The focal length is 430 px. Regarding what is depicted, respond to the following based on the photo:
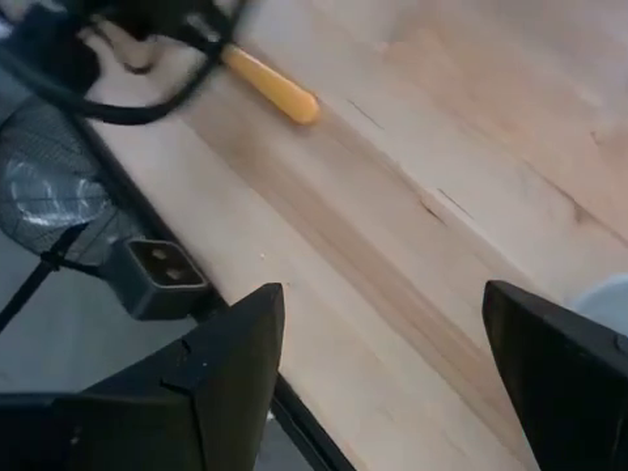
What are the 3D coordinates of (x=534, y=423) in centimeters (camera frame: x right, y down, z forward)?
(4.4, 3.7, 8.0)

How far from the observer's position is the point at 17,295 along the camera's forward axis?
69.61 inches

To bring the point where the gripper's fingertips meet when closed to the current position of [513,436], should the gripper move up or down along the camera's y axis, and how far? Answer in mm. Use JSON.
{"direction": "down", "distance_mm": 83}

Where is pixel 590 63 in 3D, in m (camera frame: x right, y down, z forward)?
(0.145, -0.090, 0.208)

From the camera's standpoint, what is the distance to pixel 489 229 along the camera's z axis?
222 millimetres

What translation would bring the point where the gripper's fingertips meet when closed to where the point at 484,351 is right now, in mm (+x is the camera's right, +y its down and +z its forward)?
(69, 43, 108)

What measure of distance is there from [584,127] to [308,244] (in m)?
0.167

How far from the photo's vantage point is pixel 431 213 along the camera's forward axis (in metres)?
0.237

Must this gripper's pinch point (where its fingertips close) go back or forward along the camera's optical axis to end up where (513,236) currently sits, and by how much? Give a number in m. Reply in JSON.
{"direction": "forward", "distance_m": 0.108}

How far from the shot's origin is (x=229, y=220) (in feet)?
0.979

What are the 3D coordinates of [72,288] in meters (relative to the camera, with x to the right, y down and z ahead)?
(-0.880, 0.194, 1.638)

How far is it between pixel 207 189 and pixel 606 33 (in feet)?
0.855

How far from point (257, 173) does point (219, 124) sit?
5.2 cm

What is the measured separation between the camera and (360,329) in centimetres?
24.8

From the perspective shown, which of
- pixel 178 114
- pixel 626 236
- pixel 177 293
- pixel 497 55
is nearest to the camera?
pixel 626 236

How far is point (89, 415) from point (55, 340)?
6.195ft

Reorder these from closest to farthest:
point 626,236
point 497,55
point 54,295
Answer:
point 626,236 → point 497,55 → point 54,295

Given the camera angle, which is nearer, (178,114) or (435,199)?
(435,199)

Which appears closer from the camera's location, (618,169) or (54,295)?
(618,169)

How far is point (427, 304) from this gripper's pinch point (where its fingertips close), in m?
0.133

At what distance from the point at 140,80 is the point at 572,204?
0.328m

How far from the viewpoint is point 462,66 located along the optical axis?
0.784ft

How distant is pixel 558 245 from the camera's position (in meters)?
0.206

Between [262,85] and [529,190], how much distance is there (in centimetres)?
18.8

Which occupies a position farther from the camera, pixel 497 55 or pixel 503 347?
pixel 497 55

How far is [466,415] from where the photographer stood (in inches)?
8.51

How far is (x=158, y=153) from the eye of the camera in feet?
1.100
